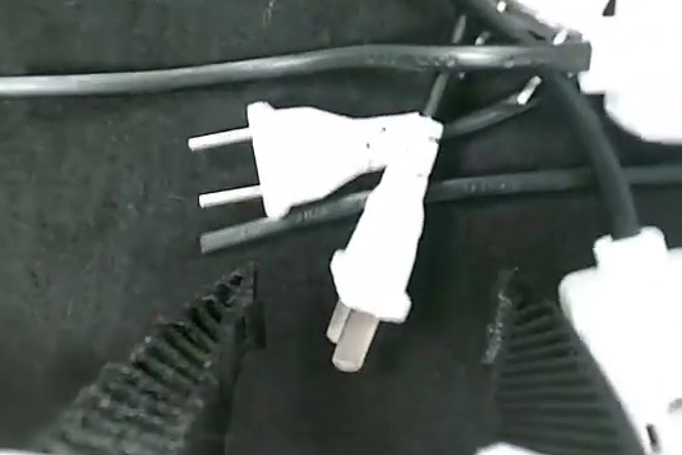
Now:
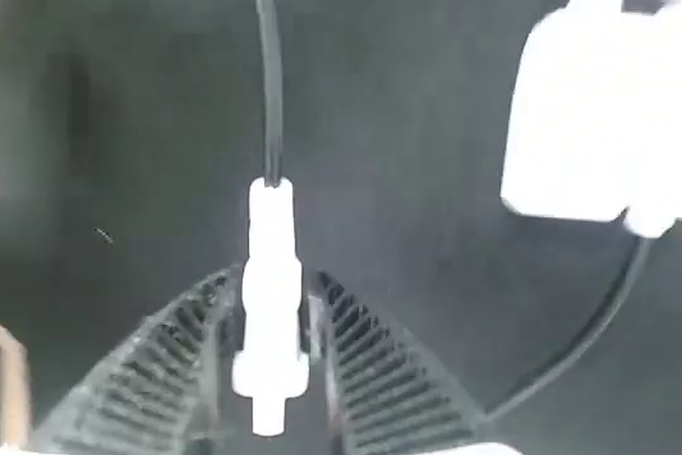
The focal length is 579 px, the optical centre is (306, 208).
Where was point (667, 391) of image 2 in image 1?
out of view
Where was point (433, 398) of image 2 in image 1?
on the gripper
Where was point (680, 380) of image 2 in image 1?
out of view
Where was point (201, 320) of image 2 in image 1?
on the gripper
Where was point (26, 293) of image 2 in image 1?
out of view
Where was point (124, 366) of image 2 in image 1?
on the gripper
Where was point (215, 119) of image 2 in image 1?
out of view
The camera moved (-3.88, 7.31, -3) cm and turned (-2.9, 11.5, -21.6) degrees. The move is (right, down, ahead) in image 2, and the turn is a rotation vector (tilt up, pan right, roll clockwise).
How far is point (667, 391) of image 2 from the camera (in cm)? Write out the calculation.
Match in image 1: out of view, so can't triangulate
Estimated depth ≈ 18.3 cm
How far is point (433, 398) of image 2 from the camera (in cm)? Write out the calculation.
Match in image 1: it moves with the camera, so can't triangulate
Estimated depth ≈ 9.0 cm
